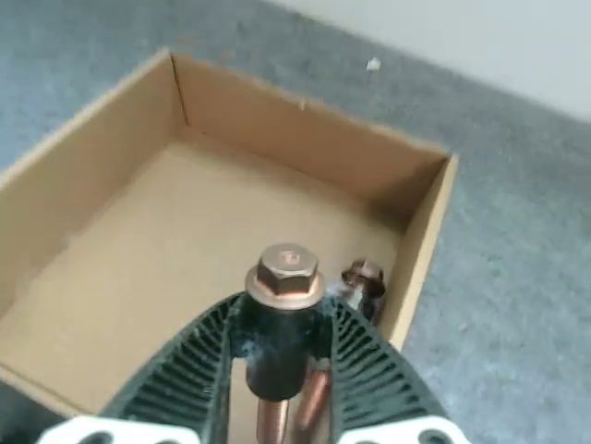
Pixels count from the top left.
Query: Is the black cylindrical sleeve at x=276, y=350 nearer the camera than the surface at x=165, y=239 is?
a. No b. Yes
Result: b.
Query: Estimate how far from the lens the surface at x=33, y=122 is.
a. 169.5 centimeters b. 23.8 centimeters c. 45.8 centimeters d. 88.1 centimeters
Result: b.
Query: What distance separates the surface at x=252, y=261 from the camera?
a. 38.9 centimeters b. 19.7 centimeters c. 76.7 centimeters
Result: b.
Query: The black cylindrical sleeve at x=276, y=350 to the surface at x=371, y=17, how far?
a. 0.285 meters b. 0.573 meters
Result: a.
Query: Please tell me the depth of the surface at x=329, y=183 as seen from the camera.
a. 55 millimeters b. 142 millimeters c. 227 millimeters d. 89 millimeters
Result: c.
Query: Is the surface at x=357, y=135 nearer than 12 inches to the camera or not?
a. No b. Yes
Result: b.
